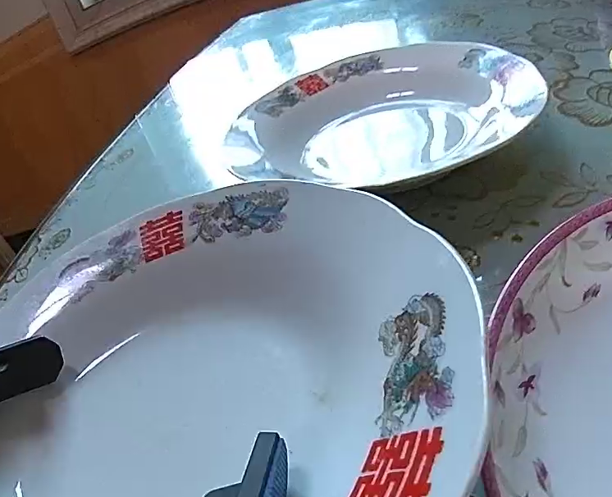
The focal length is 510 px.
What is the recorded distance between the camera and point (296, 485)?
12.0cm

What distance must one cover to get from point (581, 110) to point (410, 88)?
0.405 ft

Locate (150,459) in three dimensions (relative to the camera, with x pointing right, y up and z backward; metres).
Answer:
(-0.051, -0.066, -0.145)

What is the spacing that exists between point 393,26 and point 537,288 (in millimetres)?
477

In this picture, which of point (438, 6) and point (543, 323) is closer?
point (543, 323)

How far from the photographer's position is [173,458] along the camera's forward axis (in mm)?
143

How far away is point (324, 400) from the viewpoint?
0.14 m

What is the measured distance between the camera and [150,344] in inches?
7.22

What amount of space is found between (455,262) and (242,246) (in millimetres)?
90

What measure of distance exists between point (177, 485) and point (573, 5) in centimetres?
62.9

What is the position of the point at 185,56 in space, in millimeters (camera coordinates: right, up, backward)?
(-404, 649, -1573)

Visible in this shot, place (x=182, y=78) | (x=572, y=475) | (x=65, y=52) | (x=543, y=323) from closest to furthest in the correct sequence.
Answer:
(x=572, y=475), (x=543, y=323), (x=182, y=78), (x=65, y=52)

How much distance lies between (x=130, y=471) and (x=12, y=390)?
2.33 inches

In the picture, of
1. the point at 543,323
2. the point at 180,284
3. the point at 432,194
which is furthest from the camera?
the point at 432,194

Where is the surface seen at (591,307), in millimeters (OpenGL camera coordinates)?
(110, -20, -171)

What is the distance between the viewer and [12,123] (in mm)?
1876

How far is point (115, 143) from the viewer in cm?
53.0

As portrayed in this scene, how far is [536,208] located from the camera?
0.24 m

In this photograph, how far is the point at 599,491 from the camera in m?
0.12

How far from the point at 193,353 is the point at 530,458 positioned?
0.390 feet

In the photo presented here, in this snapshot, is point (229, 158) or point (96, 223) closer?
point (229, 158)

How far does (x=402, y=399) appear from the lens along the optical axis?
112mm
